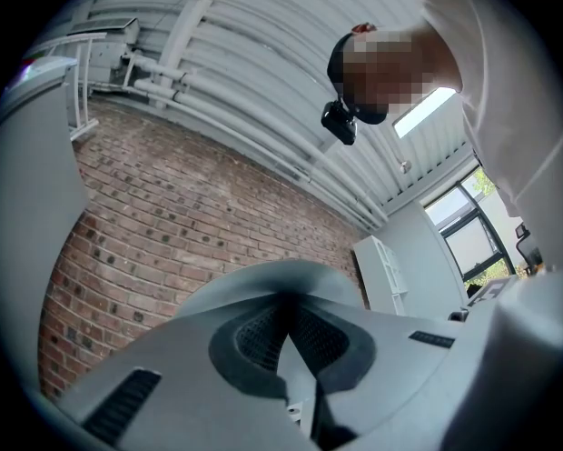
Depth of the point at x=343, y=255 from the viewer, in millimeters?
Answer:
Looks like 1411 mm.
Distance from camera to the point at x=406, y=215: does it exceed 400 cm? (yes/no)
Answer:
No.
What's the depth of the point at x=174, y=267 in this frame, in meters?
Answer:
About 0.493 m.
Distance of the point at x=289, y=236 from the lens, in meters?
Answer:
Roughly 1.037 m.
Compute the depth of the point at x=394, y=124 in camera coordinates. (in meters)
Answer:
Depth: 0.947 m.
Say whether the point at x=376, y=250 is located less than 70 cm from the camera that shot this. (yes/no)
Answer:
No.
